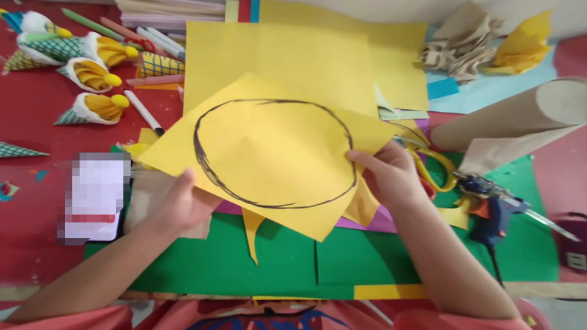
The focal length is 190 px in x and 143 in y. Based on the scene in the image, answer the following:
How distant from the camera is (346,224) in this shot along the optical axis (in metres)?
0.28

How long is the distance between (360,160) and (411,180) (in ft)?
0.20

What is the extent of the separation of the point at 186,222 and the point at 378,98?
1.235ft

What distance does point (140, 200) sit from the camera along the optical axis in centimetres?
23.1

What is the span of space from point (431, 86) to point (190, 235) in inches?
19.86

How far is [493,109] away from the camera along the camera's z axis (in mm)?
324

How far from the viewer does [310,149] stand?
249 millimetres

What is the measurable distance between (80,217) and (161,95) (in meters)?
0.27

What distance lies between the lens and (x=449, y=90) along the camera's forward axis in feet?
1.32

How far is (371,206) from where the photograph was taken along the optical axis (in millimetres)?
303

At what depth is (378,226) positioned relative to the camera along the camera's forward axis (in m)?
0.30

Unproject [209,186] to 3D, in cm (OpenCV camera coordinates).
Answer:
(-8.5, 2.9, 17.9)

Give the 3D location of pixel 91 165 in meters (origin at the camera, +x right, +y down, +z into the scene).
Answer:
(-0.279, -0.002, 0.220)

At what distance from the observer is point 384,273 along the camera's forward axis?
0.932 feet

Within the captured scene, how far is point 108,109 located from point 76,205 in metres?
0.18

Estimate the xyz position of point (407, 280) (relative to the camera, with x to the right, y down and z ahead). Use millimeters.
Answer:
(164, 225, 289)

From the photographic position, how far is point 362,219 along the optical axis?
29.2 centimetres
